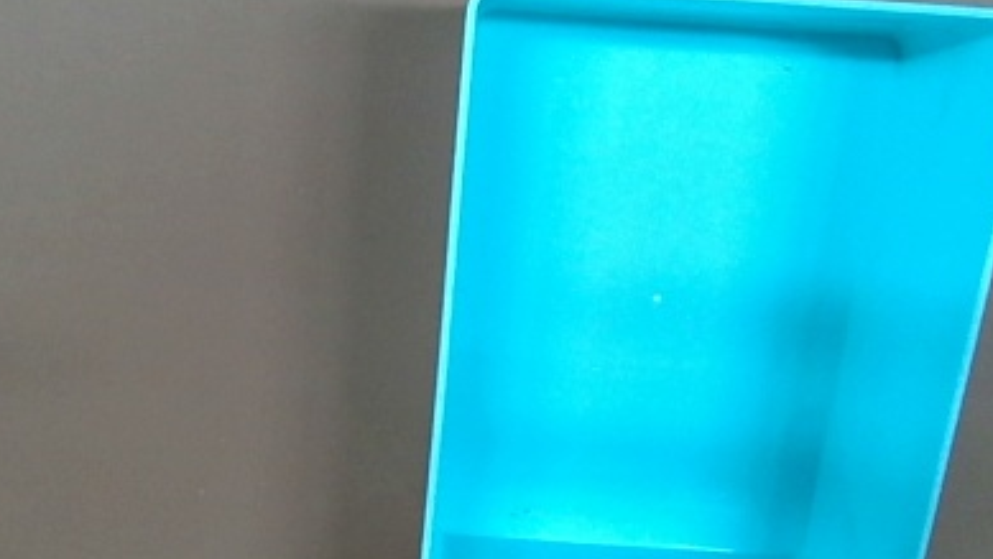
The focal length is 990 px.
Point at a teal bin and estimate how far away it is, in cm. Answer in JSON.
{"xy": [733, 197], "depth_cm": 52.6}
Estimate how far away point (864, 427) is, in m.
0.50
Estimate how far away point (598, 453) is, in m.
0.57
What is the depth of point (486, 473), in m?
0.57
